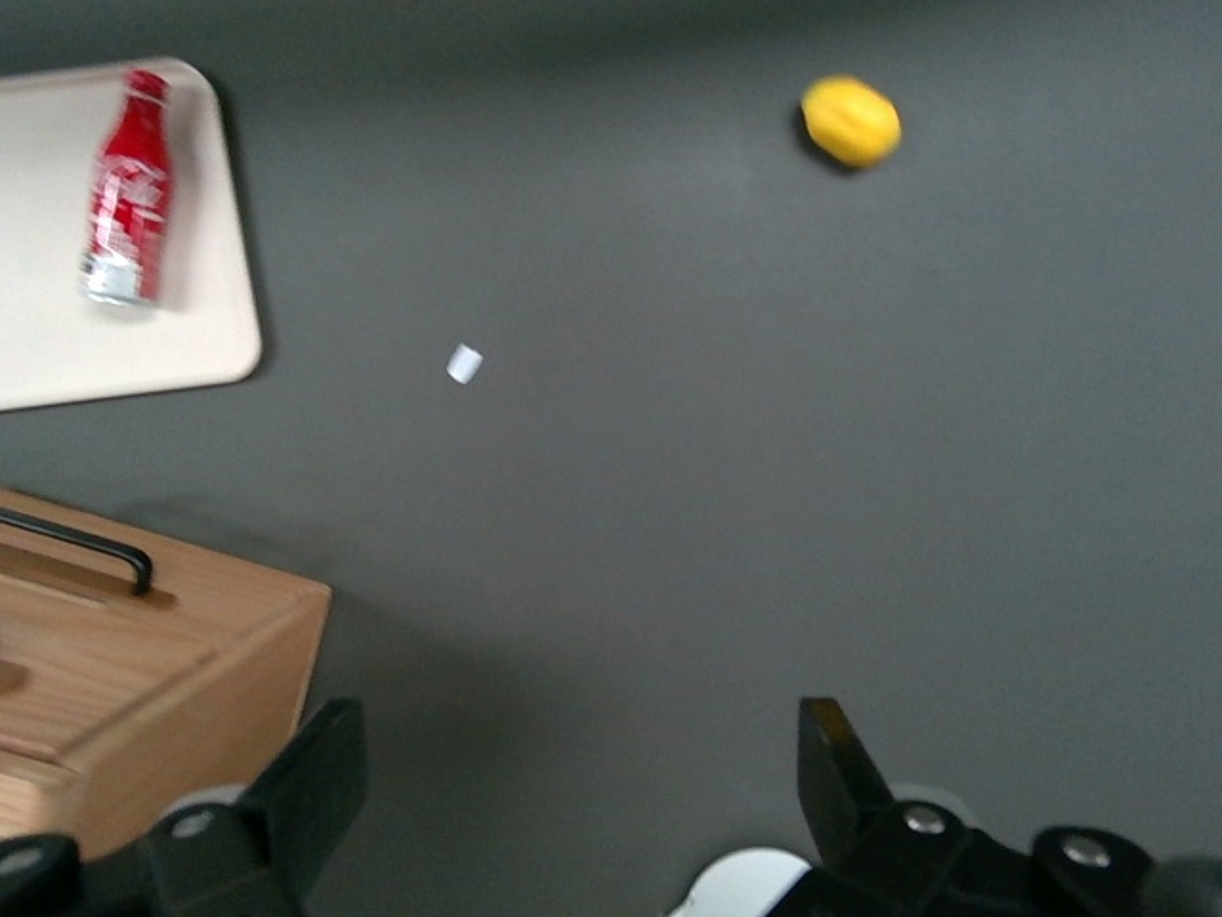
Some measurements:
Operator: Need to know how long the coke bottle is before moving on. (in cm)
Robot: I'd put the coke bottle at 19.1 cm.
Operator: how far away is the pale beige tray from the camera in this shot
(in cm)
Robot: The depth is 64.2 cm.
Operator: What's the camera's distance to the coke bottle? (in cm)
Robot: About 59.9 cm from the camera.
